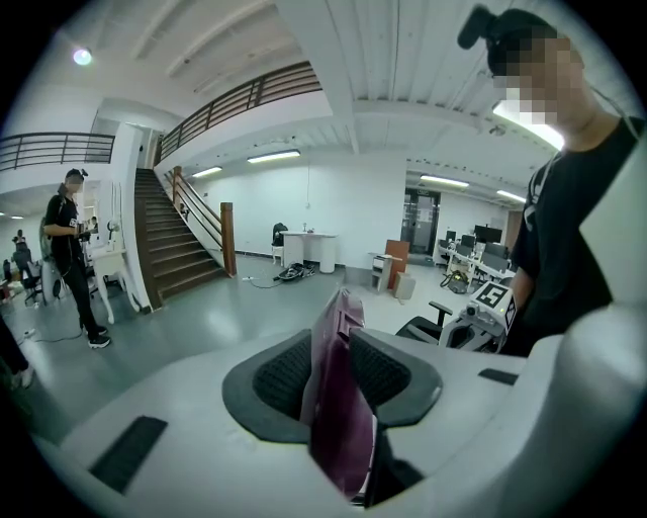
checking depth order, the point at (452, 237) or the point at (347, 192) nearer the camera?
Answer:
point at (347, 192)
Tell me which of the point at (411, 167) and the point at (214, 179) is more distant from the lens.
Answer:
point at (214, 179)
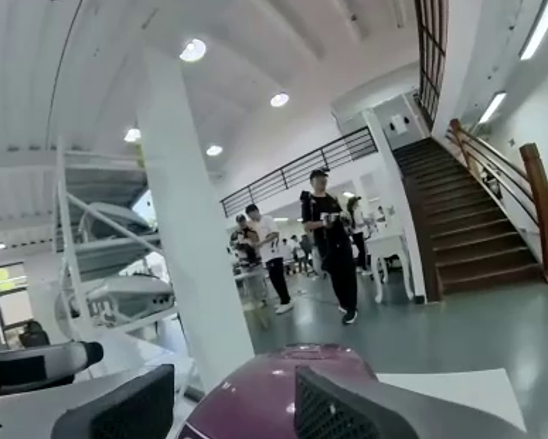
checking depth order, the point at (139, 289) or the point at (340, 91) nearer the camera?
Answer:
point at (139, 289)
Tell me which of the point at (143, 276) and the point at (363, 104) is more distant from the lens.
Answer:
point at (363, 104)
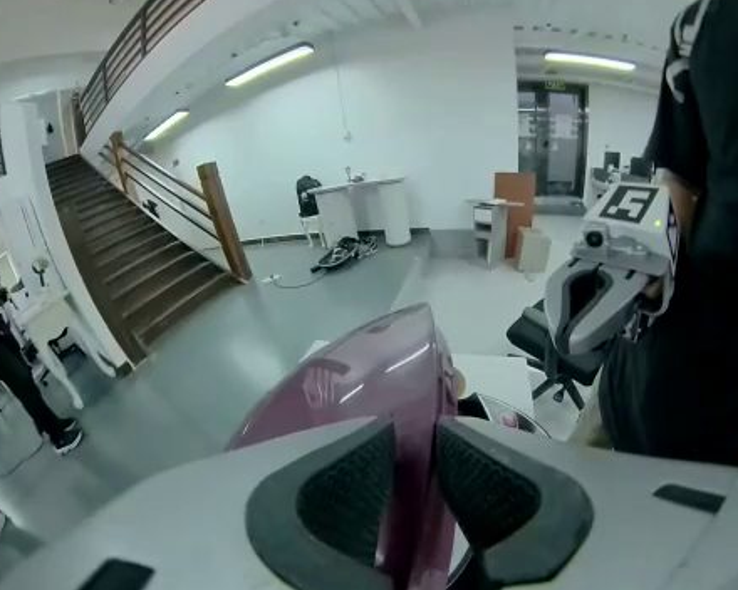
checking depth order, the point at (453, 173) or the point at (316, 183) nearer the camera?
Answer:
point at (453, 173)
Tell me which of the point at (227, 377) and the point at (457, 98) is more distant from the lens.
Answer:
point at (457, 98)
